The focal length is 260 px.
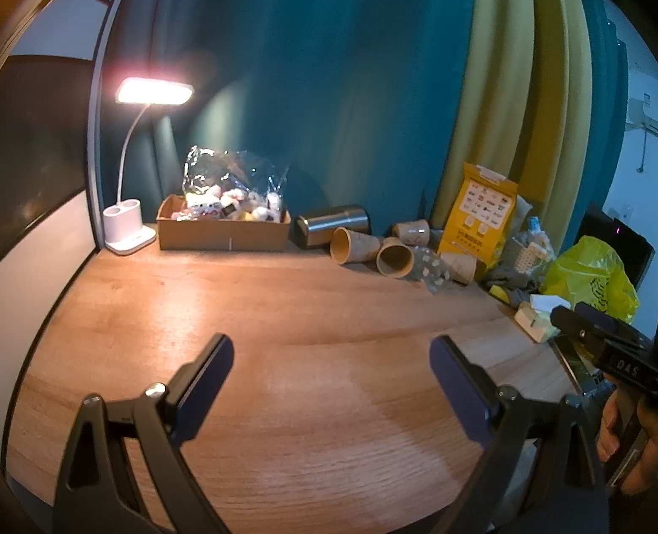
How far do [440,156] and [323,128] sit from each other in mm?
338

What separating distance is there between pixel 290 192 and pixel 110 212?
40.7cm

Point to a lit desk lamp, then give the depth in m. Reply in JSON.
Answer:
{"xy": [154, 91], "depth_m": 0.266}

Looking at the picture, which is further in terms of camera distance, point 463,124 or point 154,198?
point 463,124

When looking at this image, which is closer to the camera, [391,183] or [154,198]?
[154,198]

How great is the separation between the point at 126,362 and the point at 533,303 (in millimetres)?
677

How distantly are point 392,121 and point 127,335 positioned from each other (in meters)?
0.652

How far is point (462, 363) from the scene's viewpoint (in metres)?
0.086

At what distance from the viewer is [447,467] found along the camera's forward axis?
0.194 meters

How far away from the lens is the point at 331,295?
0.429m

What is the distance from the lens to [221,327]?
0.314m

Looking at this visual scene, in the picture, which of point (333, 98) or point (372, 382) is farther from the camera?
point (333, 98)

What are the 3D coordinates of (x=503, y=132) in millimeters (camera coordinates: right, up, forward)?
(513, 398, 554)

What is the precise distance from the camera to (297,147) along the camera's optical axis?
1.691ft

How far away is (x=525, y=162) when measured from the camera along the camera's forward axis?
24.39 inches

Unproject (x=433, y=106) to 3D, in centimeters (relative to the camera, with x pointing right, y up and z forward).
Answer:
(26.3, 40.5, 52.1)

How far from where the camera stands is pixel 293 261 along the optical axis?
0.493 metres

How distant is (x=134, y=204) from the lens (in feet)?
1.364

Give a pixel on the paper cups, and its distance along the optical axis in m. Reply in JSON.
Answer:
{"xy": [356, 244], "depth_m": 0.495}
